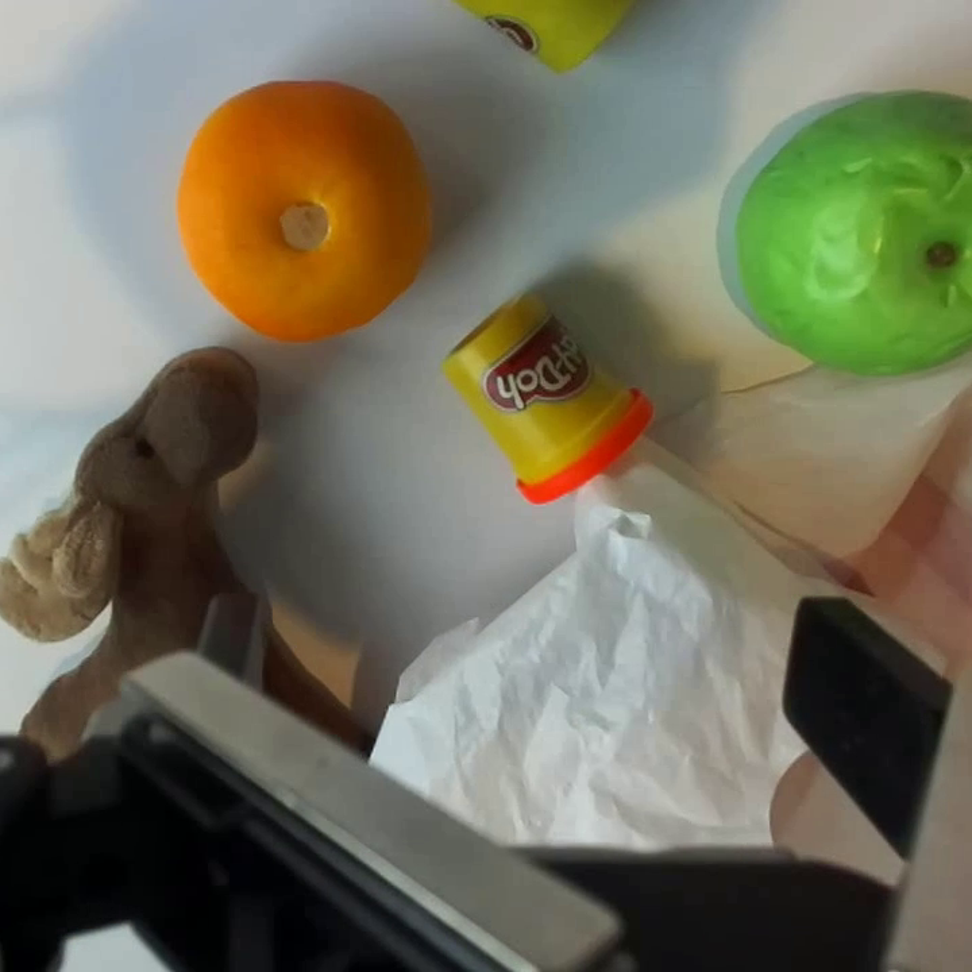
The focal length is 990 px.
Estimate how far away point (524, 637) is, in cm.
27.4
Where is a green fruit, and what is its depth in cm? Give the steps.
Pixel: (898, 227)
Edge pixels: (831, 112), (960, 353)
Apparent span = √((960 − 831)² + (353 − 112)²) = 273 px
True span ≈ 7.5 cm
Distance from the camera = focal length × true span / apparent span = 990 × 7.5 / 273 = 27.2 cm
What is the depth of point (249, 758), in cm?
10.1
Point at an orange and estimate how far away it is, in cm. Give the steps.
Pixel: (304, 204)
Edge pixels: (263, 85), (344, 329)
Apparent span = √((344 − 263)² + (329 − 85)²) = 257 px
True span ≈ 7.3 cm
Distance from the camera = focal length × true span / apparent span = 990 × 7.3 / 257 = 28.1 cm
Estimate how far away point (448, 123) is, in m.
0.317
